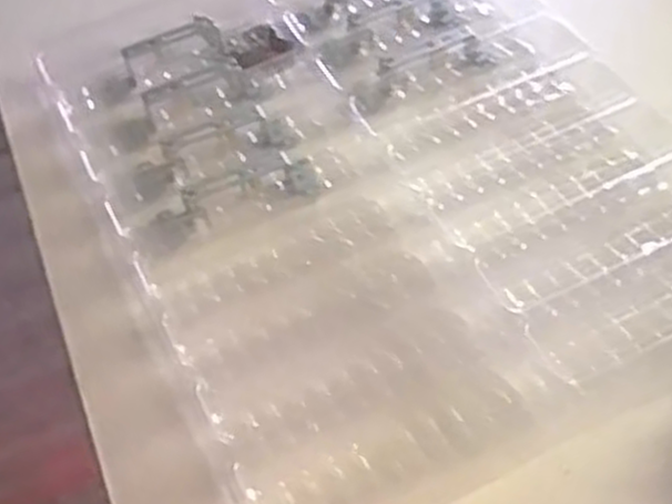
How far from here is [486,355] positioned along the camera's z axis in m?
0.485

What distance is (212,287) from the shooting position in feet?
1.750

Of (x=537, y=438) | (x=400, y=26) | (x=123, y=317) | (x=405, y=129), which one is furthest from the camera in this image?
(x=400, y=26)

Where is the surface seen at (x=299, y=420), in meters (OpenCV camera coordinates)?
(-0.019, 0.091, 0.469)

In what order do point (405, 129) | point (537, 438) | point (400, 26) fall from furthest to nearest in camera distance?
point (400, 26) > point (405, 129) > point (537, 438)

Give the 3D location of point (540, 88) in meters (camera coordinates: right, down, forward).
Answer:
(0.139, -0.110, 0.604)

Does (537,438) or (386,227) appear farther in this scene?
(386,227)

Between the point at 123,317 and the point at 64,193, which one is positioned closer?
the point at 123,317

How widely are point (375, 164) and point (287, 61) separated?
0.130 m

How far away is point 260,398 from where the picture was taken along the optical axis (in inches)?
18.92

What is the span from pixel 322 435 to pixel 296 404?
2.5cm

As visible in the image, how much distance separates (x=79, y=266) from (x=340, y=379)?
0.193 m

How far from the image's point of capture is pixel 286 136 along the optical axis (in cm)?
61.6

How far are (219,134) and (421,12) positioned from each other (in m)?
0.192

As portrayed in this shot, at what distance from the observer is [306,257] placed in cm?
54.4

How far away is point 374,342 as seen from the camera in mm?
498

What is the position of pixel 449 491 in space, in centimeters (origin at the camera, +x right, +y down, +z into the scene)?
(5.8, 12.2, 43.4)

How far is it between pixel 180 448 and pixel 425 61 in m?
0.335

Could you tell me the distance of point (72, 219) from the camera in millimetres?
603

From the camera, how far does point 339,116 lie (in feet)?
2.064

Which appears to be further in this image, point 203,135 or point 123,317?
point 203,135

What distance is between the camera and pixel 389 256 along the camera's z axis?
540 millimetres

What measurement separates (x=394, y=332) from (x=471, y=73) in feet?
0.763
